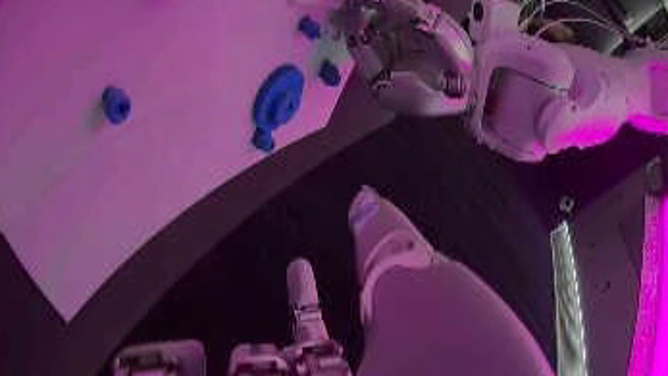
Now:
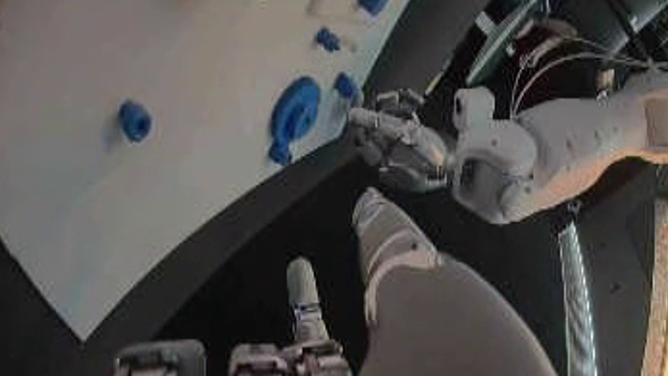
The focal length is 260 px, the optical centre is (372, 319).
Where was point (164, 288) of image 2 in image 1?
[148, 271]
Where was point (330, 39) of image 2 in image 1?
[312, 27]
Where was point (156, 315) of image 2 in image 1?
[141, 299]
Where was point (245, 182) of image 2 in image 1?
[228, 168]
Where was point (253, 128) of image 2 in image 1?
[234, 114]
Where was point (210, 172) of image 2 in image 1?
[193, 157]
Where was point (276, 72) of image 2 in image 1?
[257, 59]
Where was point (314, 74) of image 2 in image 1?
[297, 61]
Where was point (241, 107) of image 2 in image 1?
[222, 93]
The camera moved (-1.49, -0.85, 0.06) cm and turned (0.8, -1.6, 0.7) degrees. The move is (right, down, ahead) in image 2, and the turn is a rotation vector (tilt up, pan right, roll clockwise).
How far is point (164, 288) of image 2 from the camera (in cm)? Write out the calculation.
Match in image 1: (148, 271)
Lens distortion: too large to triangulate
Depth by eye ≈ 22.4 cm
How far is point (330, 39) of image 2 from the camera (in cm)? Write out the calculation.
Match in image 1: (312, 27)
Lens distortion: too large to triangulate
Depth by eye ≈ 17.0 cm
